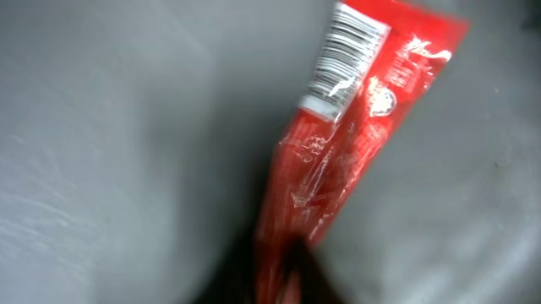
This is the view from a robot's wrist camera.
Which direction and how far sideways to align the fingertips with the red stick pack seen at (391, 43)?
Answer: Right: 1.6 inches
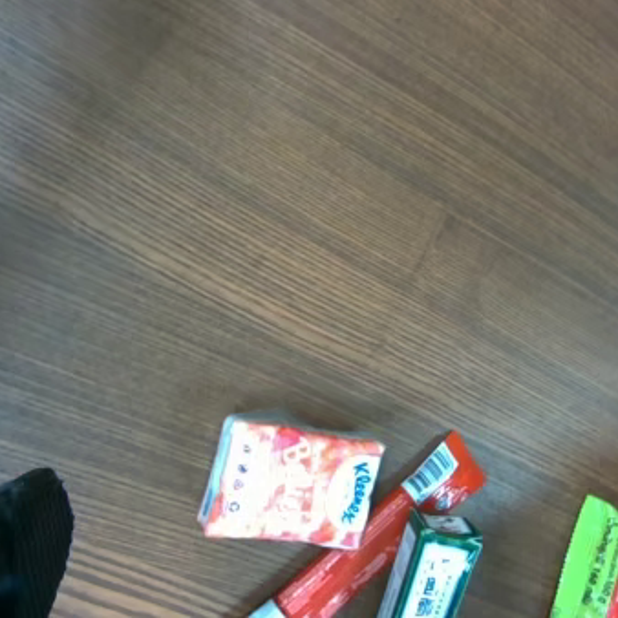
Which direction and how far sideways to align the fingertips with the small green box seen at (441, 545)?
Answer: Right: 1.4 inches
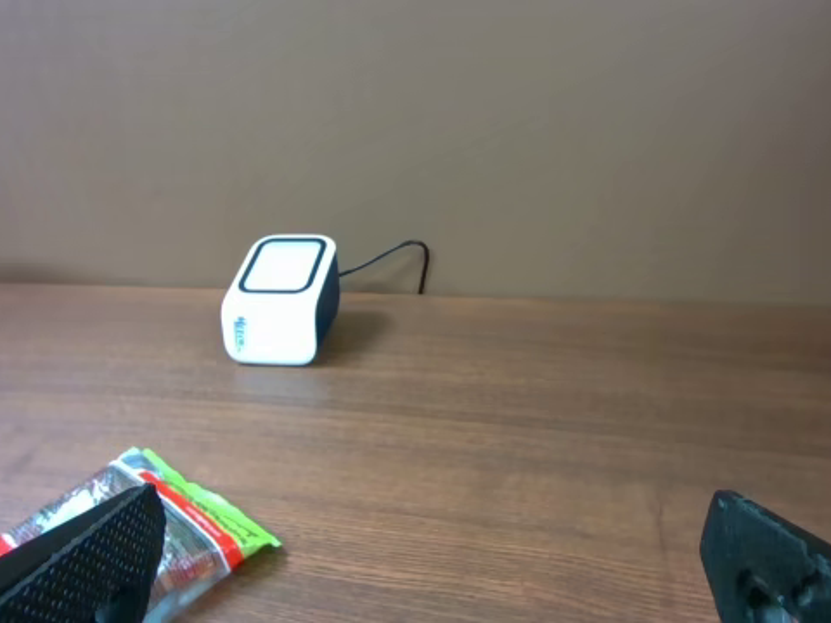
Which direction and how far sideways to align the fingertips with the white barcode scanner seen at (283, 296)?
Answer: Left: 5.4 inches
